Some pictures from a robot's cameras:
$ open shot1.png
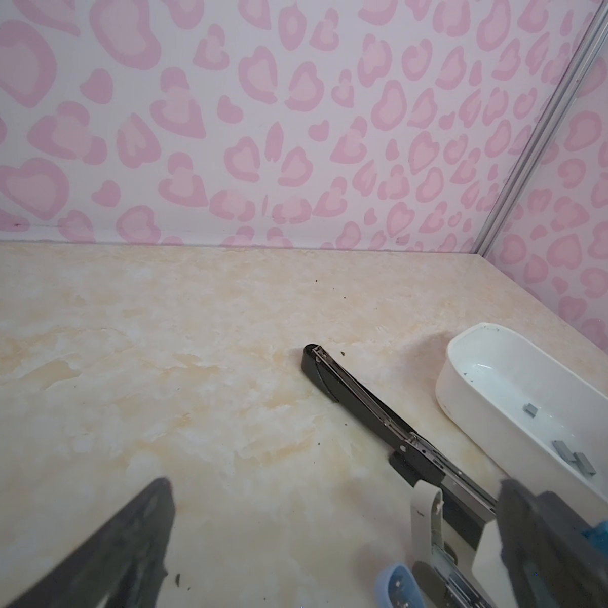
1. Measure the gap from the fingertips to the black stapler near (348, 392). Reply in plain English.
About 10.4 in from the black stapler near (348, 392).
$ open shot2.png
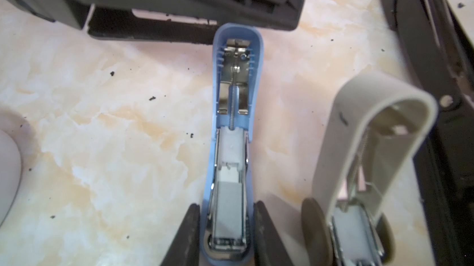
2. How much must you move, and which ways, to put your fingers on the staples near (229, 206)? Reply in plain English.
0.1 in right, 0.3 in up and 0.0 in back.
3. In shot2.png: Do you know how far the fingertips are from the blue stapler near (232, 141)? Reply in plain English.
The fingertips are 1.3 in from the blue stapler near (232, 141).
